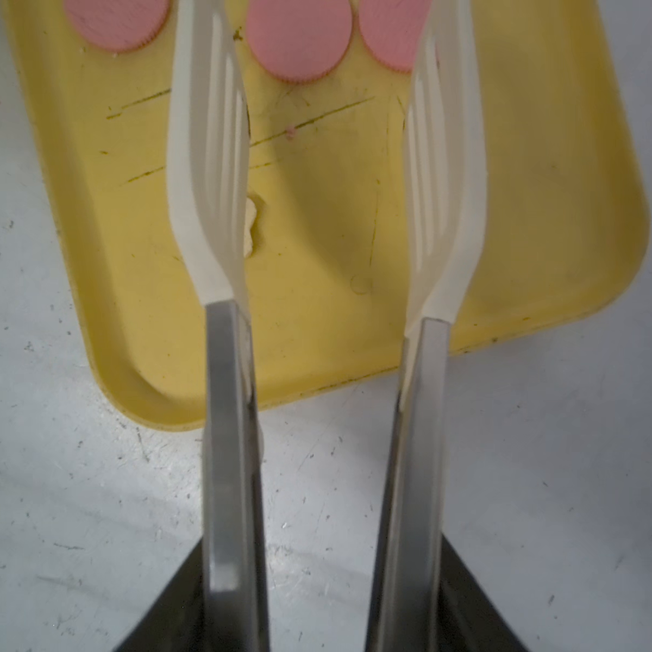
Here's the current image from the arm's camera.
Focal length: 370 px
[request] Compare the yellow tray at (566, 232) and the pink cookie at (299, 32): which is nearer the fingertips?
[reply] The yellow tray
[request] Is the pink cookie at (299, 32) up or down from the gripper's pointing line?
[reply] Up
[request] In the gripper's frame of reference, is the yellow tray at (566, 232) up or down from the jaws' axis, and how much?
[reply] Up 53 mm
